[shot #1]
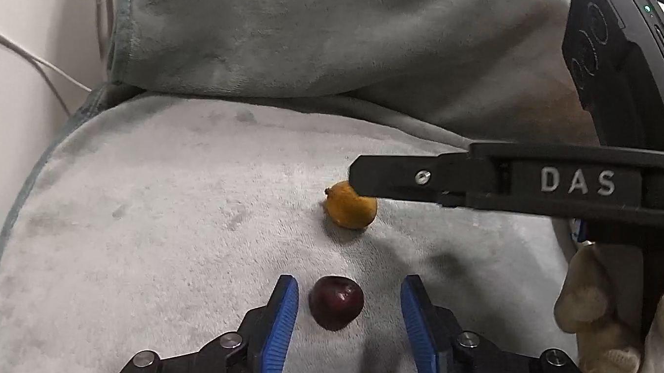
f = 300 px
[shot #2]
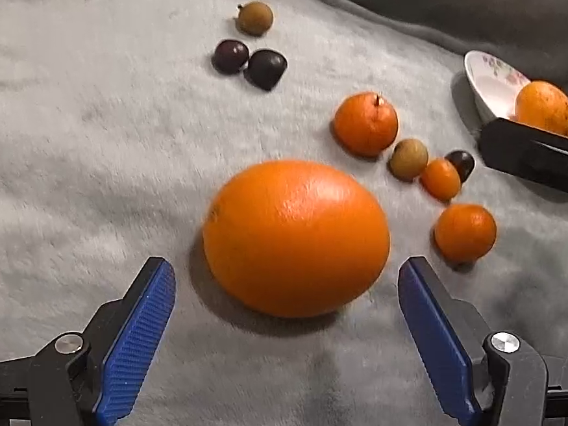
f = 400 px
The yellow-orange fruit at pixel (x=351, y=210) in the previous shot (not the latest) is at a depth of 0.158 metres.
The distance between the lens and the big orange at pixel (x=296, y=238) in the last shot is 0.129 metres.
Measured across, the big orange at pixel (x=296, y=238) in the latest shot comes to 0.072 metres.
